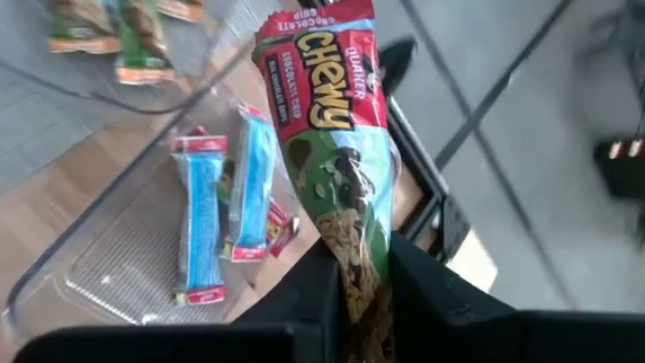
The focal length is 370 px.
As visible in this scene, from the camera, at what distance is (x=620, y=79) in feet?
9.336

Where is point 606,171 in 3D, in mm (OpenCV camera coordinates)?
(2127, -72, 2707)

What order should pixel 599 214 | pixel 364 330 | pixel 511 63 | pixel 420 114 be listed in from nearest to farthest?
pixel 364 330 < pixel 420 114 < pixel 511 63 < pixel 599 214

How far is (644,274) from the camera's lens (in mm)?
2993

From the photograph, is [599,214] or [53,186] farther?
[599,214]

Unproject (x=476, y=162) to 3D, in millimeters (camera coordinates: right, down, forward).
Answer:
(812, -98, 1914)

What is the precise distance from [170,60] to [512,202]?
215.2 centimetres

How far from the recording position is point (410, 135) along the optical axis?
45.8 cm

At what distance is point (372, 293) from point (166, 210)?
0.842ft

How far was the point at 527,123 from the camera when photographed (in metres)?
2.231

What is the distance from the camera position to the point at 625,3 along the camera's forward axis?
309.9 cm

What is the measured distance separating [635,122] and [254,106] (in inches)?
145.00

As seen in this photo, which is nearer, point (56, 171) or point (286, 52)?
point (286, 52)

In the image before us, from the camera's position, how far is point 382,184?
90 mm

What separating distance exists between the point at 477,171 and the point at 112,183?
1904 mm

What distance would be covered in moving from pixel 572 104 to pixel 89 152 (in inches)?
119.98

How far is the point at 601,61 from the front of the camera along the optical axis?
8.947 ft

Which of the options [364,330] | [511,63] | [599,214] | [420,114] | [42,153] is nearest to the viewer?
[364,330]

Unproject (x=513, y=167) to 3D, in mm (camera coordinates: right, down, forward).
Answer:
(1114, -82, 2112)

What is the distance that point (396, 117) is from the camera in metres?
0.444

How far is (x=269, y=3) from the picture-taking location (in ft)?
1.234

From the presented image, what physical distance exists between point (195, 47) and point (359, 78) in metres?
0.280

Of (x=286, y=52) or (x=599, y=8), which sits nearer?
(x=286, y=52)
